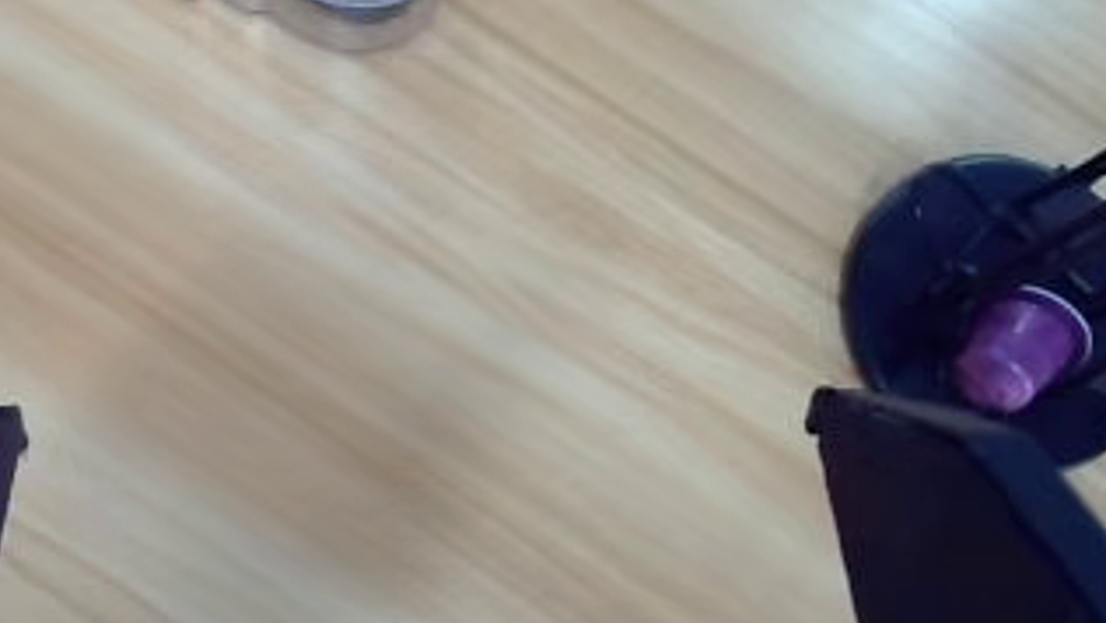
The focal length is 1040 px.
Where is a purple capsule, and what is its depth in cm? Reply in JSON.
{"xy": [1013, 334], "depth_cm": 30.4}
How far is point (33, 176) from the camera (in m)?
0.327
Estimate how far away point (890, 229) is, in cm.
34.7
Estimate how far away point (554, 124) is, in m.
0.349
